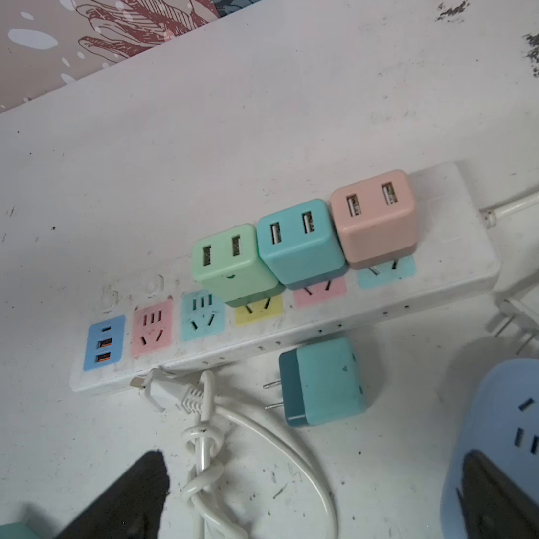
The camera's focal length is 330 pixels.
After a 90-degree counterclockwise rotation of the image, is the white power strip positioned below or above the teal plug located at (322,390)?
below
If you traced a finger across the picture starting from its right side, would it hit the teal plug after the white power strip?
no
